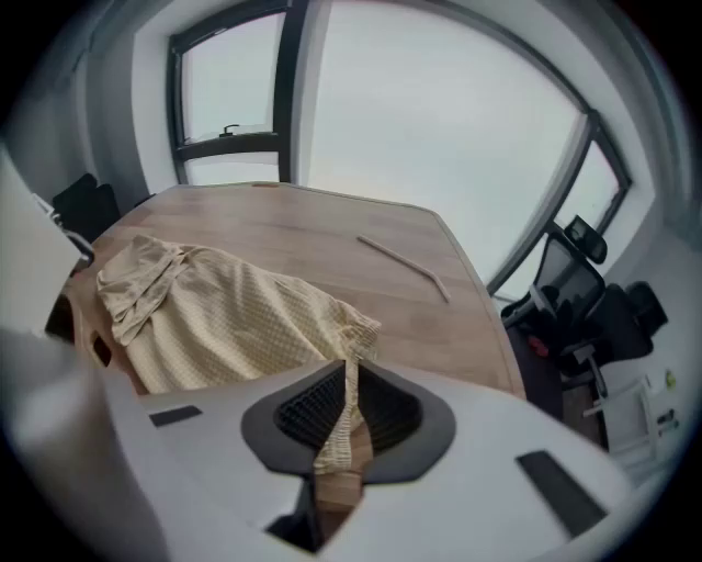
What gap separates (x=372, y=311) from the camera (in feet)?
0.753

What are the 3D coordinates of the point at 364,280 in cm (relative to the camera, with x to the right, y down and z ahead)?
(2.2, 0.4, 27.1)

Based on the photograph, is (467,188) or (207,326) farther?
(467,188)

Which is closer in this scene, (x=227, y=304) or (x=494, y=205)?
(x=227, y=304)

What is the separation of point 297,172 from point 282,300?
2.886ft

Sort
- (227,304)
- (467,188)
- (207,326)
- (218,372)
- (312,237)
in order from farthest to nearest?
(467,188) → (312,237) → (227,304) → (207,326) → (218,372)

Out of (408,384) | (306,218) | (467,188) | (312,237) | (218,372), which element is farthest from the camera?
(467,188)

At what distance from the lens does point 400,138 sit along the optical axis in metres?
0.658

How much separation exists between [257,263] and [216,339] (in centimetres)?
14.8

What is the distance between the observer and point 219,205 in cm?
41.0

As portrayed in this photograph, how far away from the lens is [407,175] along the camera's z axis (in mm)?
778

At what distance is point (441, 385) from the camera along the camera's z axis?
63mm

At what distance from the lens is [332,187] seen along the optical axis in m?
0.885

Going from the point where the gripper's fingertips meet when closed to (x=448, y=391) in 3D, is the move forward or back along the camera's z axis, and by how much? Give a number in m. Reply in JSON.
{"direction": "back", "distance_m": 0.049}

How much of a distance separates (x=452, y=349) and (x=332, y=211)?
42.4cm

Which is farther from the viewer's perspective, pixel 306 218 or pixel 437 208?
pixel 437 208

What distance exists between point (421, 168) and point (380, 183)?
24.0 cm

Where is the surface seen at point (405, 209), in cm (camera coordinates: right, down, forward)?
(19.2, -24.4, 54.5)

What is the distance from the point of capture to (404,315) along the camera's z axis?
9.10 inches

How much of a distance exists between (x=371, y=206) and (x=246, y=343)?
0.495 m

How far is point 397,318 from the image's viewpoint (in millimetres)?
226

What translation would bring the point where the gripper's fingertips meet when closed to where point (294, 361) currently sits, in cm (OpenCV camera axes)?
(-5.0, 3.2, 4.4)

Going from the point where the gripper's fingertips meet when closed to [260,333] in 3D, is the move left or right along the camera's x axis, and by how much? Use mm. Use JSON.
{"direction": "left", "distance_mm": 93}

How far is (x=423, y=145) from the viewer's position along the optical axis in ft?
2.162

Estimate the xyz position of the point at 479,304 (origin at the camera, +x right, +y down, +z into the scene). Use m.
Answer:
(0.247, 0.052, 0.268)

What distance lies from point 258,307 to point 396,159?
921 millimetres

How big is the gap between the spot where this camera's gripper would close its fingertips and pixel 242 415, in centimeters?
7.3
